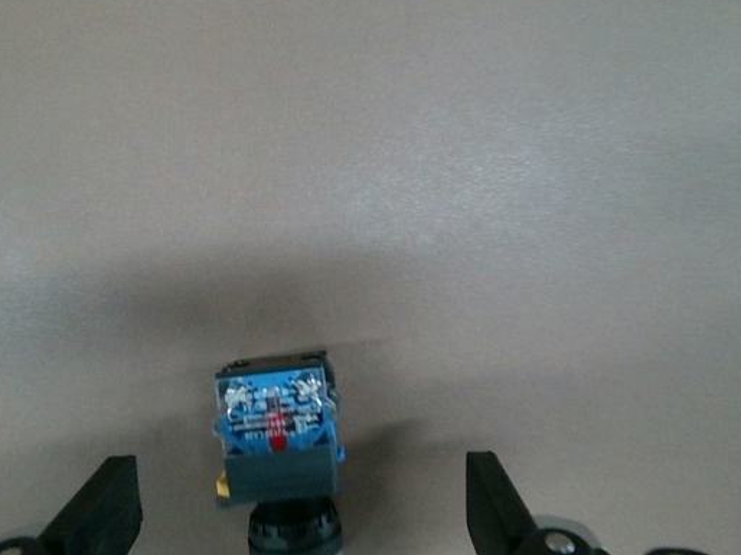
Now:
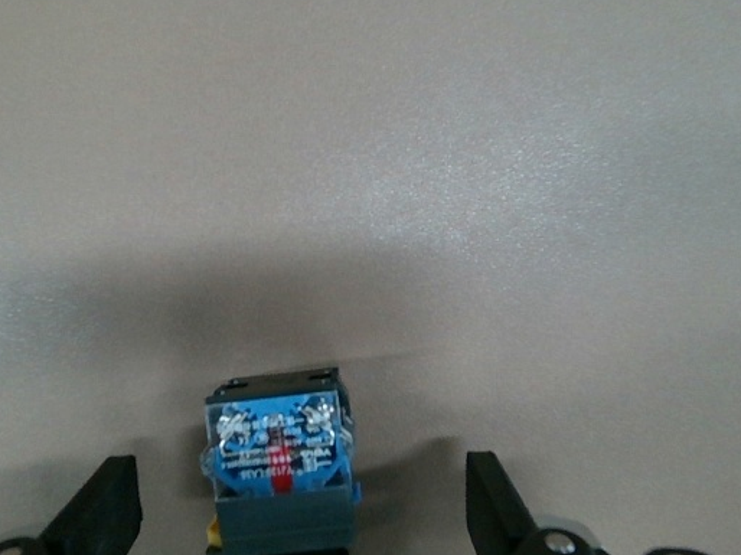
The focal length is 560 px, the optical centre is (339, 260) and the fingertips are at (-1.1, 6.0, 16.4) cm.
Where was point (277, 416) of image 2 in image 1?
[274, 388]
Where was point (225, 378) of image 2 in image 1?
[231, 359]
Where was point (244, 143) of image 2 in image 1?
[246, 160]
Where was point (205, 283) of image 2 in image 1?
[214, 279]
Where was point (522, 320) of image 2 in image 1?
[482, 311]
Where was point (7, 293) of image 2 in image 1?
[46, 288]
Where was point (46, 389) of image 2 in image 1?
[80, 370]
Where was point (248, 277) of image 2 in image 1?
[250, 274]
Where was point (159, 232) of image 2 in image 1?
[174, 237]
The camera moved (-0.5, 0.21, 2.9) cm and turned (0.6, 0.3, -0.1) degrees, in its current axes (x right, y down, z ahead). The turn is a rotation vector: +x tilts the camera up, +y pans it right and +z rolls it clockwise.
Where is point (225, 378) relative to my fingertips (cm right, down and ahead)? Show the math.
In image 1: (231, 359)
Lens distortion: small, but there's too little parallax to triangulate reliably
Depth by eye ~ 16.1 cm
Right of the camera = (x - centre x) * depth / focal length = (225 - 339) * 16.1 / 560 = -3.3 cm
Down from the camera = (y - centre y) * depth / focal length = (378 - 260) * 16.1 / 560 = 3.4 cm
Offset = (right, down, depth) - fingertips = (-3.3, 3.4, 16.1) - (-1.1, 6.0, 16.4) = (-2.2, -2.6, -0.3) cm
Would closing now pinch that exact spot? no
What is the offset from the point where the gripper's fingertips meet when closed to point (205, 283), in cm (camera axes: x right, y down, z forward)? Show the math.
In image 1: (214, 279)
Lens distortion: small
Without the rotation = (214, 279) rotated by (-0.6, -0.3, 0.1) degrees = (211, 285)
Parallax in x = 211 - 205 = 6 px, too small to triangulate
Depth by eye ~ 16.0 cm
Right of the camera = (x - centre x) * depth / focal length = (205 - 339) * 16.0 / 560 = -3.8 cm
Down from the camera = (y - centre y) * depth / focal length = (283 - 260) * 16.0 / 560 = 0.7 cm
Offset = (right, down, depth) - fingertips = (-3.8, 0.7, 16.0) - (-1.1, 6.0, 16.4) = (-2.7, -5.3, -0.4) cm
Would closing now pinch that exact spot? no
